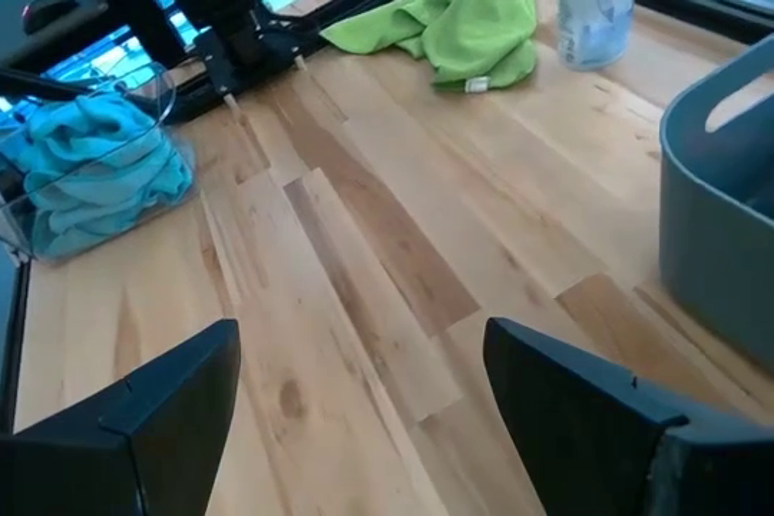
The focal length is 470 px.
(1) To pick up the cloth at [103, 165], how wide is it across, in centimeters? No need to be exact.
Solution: My estimate is 15 cm.
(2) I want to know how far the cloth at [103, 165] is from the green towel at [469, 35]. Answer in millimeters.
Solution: They're about 405 mm apart.
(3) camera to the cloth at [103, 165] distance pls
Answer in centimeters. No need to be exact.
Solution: Around 47 cm.
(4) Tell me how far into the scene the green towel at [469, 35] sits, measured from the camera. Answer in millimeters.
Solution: Depth: 492 mm.
